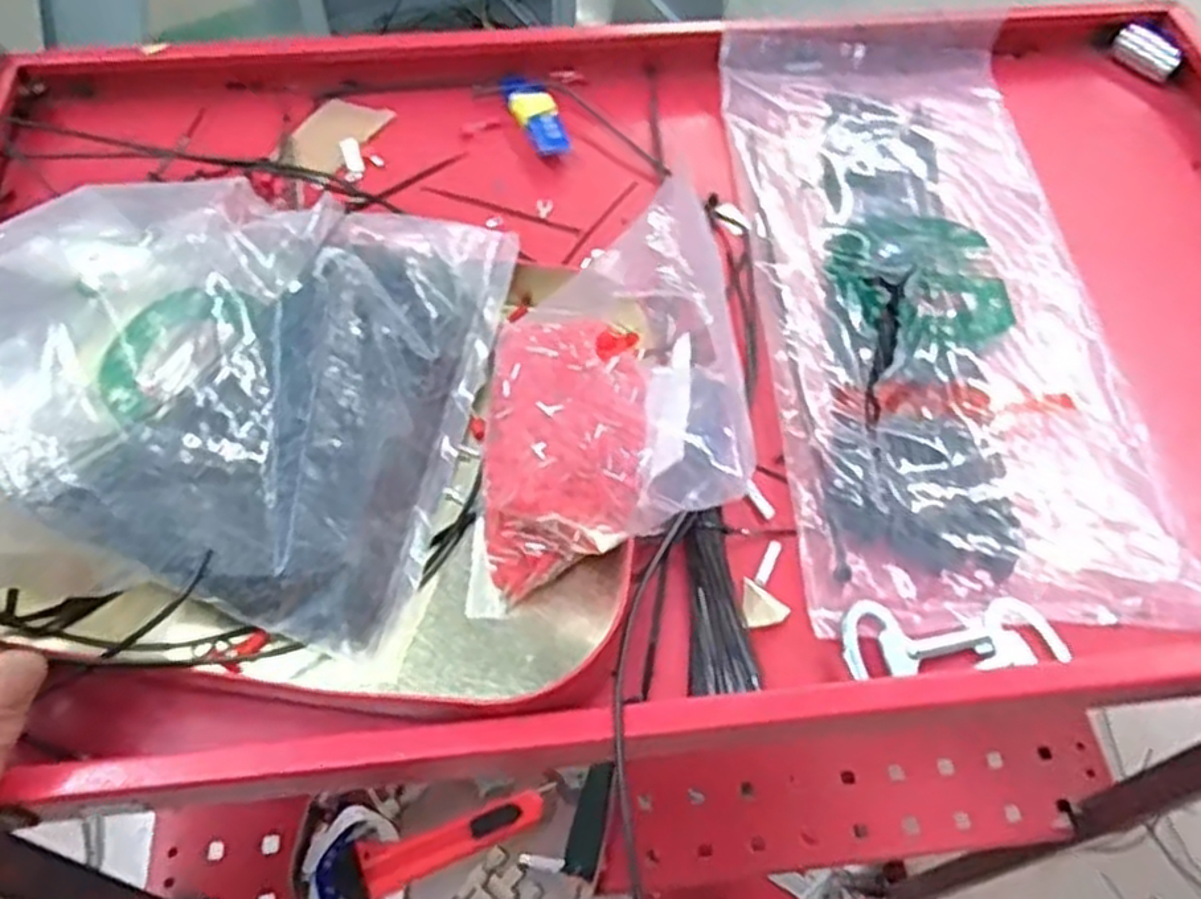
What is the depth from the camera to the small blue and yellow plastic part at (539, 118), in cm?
54.3
